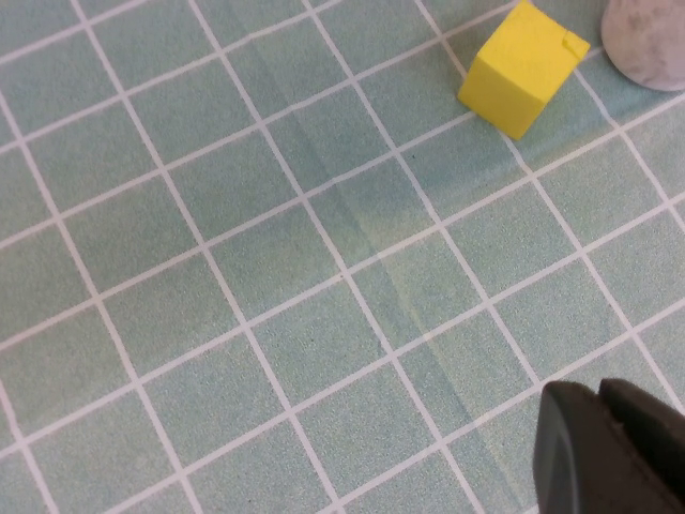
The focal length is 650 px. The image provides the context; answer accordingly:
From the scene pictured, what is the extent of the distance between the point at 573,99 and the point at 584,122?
13 mm

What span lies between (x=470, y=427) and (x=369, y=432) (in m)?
0.04

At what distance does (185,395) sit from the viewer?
26.3 centimetres

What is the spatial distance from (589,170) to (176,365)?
0.657 feet

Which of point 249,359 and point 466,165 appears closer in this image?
point 249,359

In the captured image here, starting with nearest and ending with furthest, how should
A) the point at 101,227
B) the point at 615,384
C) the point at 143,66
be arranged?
the point at 615,384 → the point at 101,227 → the point at 143,66

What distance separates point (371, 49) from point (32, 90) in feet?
0.51

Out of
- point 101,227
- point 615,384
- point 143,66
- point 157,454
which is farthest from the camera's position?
point 143,66

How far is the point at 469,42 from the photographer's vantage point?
310mm

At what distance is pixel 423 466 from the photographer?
0.856 ft

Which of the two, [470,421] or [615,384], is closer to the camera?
[615,384]

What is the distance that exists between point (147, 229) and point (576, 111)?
0.20m

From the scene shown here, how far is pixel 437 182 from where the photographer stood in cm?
29.2

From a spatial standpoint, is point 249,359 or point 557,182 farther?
point 557,182

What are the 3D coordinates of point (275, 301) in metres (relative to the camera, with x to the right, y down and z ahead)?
(-0.029, 0.016, 0.275)

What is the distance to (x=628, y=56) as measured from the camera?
0.29m

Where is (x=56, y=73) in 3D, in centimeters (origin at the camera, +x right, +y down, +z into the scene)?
(-13.0, -8.6, 29.7)

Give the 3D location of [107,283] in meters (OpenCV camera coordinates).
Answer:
(-0.099, 0.008, 0.274)

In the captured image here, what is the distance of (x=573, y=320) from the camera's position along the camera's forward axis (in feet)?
0.92

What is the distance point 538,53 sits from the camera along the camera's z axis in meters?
0.27

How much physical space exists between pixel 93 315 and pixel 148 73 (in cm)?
11.3

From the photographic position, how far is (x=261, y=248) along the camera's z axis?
0.919 feet

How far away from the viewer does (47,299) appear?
0.27 meters
